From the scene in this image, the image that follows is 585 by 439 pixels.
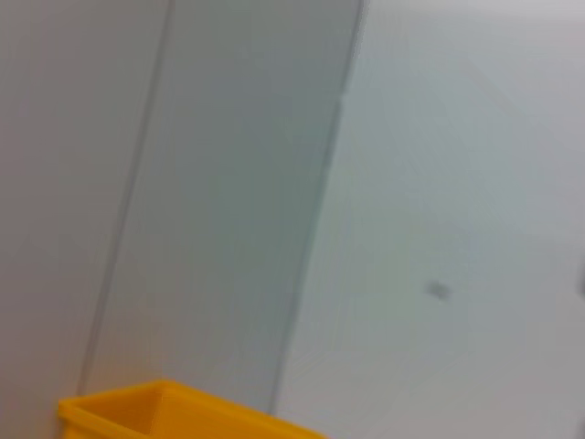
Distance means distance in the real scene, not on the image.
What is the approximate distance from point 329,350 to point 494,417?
0.23 meters

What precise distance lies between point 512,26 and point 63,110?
0.60 m

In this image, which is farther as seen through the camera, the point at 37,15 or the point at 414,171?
the point at 414,171

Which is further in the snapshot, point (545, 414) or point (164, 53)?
point (545, 414)

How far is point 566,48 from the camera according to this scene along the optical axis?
2.385ft

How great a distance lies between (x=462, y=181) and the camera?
765 mm

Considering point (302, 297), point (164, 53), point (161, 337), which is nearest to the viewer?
point (164, 53)

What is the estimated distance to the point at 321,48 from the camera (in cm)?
75.6

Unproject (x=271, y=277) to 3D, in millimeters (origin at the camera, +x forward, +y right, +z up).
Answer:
(762, -21, -76)

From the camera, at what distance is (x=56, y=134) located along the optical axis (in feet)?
1.37

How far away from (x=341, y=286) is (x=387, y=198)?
0.477 ft

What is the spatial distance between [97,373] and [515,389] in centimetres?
52.4

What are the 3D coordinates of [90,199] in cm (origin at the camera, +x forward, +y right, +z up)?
(45.7, -16.0, 1.8)

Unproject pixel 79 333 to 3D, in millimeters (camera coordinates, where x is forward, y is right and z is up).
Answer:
(473, -175, -94)

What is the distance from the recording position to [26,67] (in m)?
0.39

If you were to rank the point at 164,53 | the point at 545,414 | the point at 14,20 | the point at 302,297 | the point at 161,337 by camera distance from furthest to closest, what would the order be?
the point at 302,297 > the point at 545,414 > the point at 161,337 > the point at 164,53 > the point at 14,20

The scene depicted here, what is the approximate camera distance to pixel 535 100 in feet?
2.42

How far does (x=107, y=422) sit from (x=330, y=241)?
0.46 metres

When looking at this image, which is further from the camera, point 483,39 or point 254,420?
point 483,39

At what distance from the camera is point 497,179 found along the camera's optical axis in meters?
0.75

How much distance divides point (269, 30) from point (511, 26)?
0.34m

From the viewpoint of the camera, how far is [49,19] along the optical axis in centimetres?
39.4

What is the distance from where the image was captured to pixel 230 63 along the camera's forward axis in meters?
0.59
